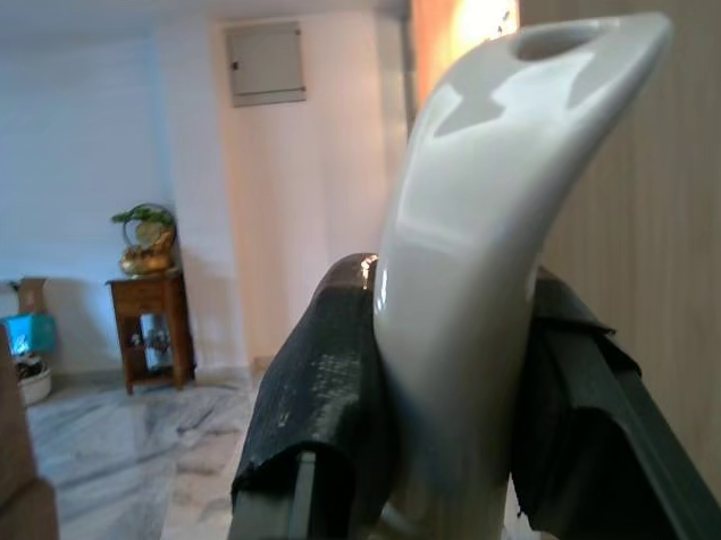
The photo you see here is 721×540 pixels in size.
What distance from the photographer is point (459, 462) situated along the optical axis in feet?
0.215

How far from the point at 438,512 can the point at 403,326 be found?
0.033 m

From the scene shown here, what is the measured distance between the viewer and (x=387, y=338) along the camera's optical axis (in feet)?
0.199

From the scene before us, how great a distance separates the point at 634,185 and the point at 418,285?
3.184 ft

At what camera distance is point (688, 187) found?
2.821ft

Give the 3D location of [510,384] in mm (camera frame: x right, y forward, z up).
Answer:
(20, 62, -15)

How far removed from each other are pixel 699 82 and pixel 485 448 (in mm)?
1047

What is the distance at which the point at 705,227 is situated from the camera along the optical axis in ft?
2.829

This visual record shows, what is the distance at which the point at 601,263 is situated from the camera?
0.882m

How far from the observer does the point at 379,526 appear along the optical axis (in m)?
0.081

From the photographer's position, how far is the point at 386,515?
0.250ft

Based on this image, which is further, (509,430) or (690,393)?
(690,393)

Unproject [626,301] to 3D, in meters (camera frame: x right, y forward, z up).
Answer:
(0.514, 0.886, -0.060)

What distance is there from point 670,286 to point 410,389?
1007mm

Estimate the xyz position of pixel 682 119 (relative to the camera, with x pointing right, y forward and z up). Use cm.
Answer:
(59.9, 84.8, 27.9)

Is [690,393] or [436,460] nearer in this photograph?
[436,460]

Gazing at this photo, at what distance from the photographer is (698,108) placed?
0.844 metres

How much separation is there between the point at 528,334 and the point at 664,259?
984 mm

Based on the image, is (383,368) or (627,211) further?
(627,211)

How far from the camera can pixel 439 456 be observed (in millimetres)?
65

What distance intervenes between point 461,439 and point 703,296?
1.036m
